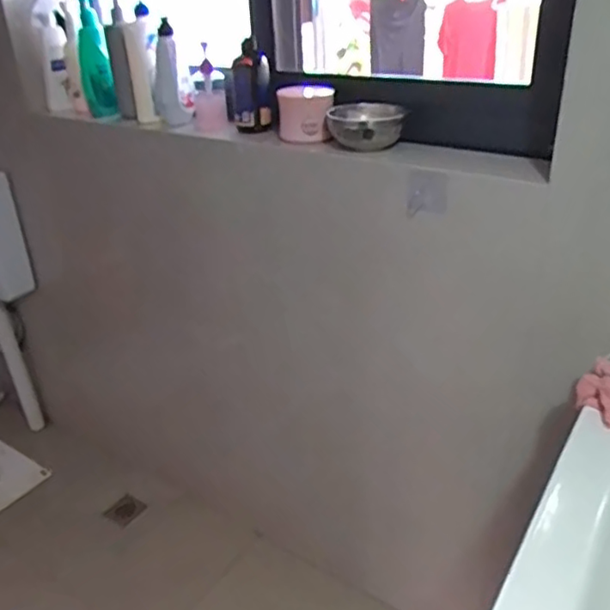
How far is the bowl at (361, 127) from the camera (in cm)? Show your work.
Endpoints: (325, 122), (404, 122)
Physical span ≈ 13.3 cm
Span in the image = 404 − 325 = 79 px
Focal length ≈ 620 px
Distance = focal length × physical span / span in the image = 620 × 13.3 / 79 = 104.4 cm
